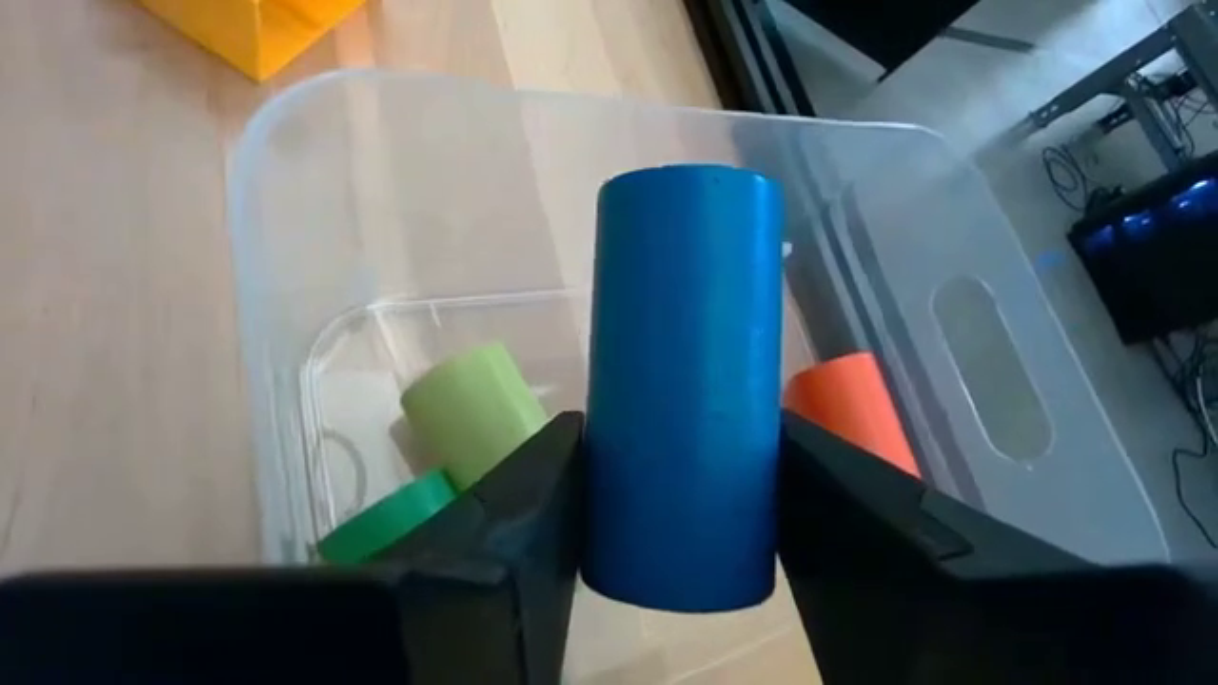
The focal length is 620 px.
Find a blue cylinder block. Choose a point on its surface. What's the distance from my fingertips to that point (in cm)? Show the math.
Where the fingertips would meet: at (668, 446), depth ≈ 10.9 cm
Blue cylinder block: at (687, 381), depth ≈ 8.6 cm
Forward = object depth − fingertip depth = 8.6 − 10.9 = -2.3 cm
Right of the fingertips ≈ 0.1 cm
Down from the fingertips ≈ -1.3 cm
Straight-line distance = √(forward² + right² + down²) = √((-2.3)² + 0.1² + (-1.3)²) = 2.6 cm
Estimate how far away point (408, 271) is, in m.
0.182
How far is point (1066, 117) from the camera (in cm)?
262.4
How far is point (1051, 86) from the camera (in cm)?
268.0
